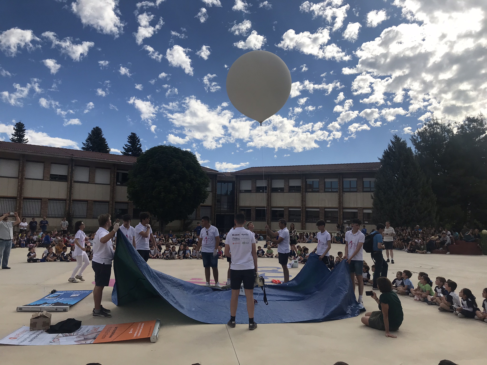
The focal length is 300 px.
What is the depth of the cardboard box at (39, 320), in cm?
444.9
